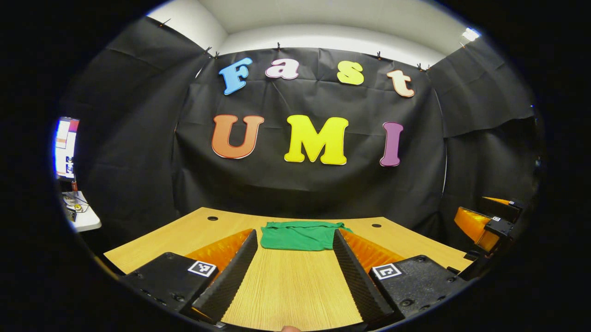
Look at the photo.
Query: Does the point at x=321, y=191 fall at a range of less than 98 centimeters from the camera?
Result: yes
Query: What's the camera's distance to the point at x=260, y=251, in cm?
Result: The point at x=260, y=251 sits about 41.1 centimeters away.
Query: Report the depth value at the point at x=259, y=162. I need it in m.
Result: Maybe 0.781 meters.
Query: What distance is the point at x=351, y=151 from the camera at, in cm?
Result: Looks like 75.0 centimeters.
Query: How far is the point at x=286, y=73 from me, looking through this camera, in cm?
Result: Looks like 74.2 centimeters.
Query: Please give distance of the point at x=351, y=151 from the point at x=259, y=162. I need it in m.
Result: It's about 0.501 meters.
